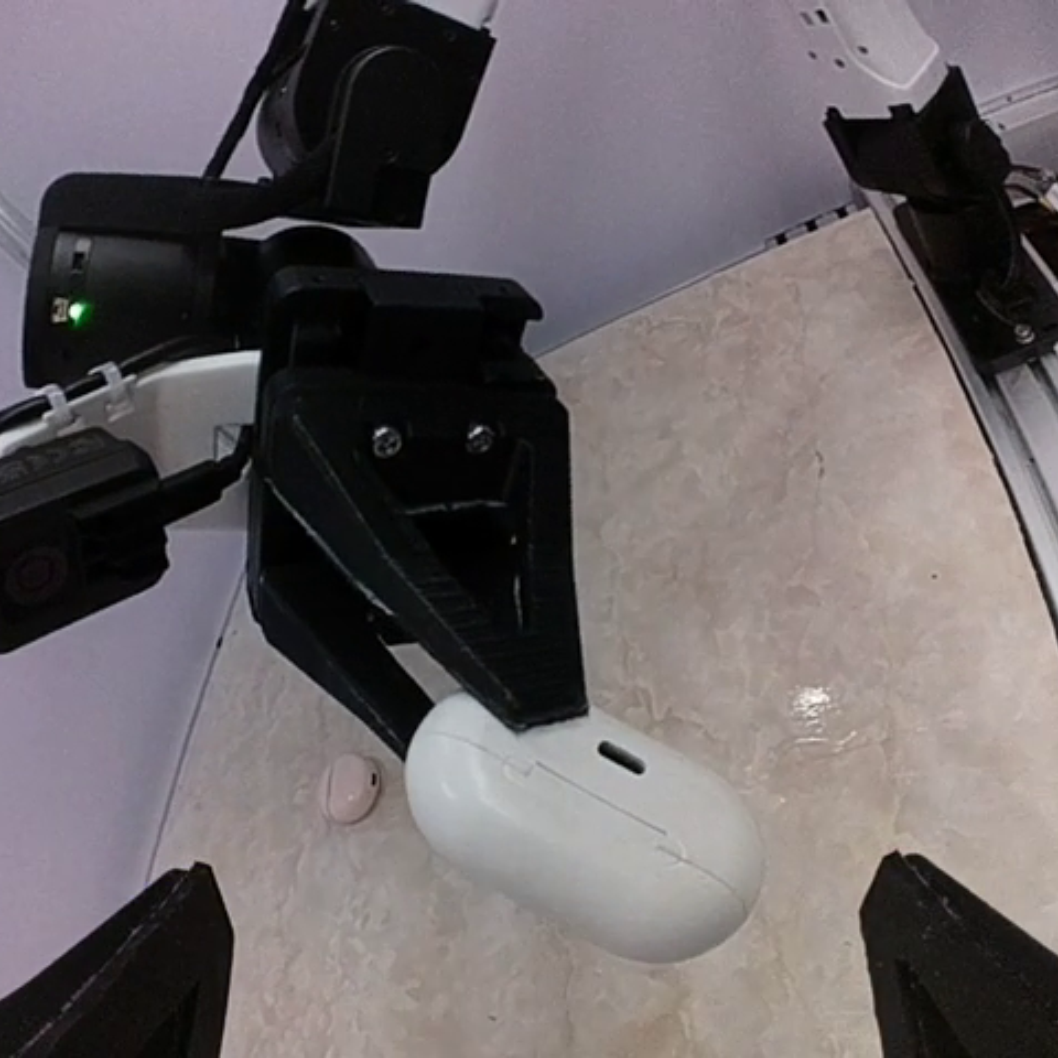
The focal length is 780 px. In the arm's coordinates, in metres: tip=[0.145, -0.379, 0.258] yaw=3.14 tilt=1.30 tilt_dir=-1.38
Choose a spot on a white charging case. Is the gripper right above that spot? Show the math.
White charging case: at (578, 816)
Going straight down, the gripper lands at: (633, 947)
Error right in the picture ≈ -0.002 m
Error up in the picture ≈ 0.019 m
Picture right, in the arm's axes = (cos(yaw), sin(yaw)) = (cos(3.14), sin(3.14)) = (-1.000, 0.002)
Picture up, in the arm's axes = (-sin(yaw), cos(yaw)) = (-0.002, -1.000)
Move = error right × picture right + error up × picture up = -0.002 × (-1.000, 0.002) + 0.019 × (-0.002, -1.000) = (0.002, -0.019) m
New position = tip + move = (0.145, -0.379) + (0.002, -0.019) = (0.147, -0.398) m
Distance to move = √(0.002² + (-0.019)²) = 0.019 m
Lined up (within 0.02 m)? 0.019 < 0.02, so yes
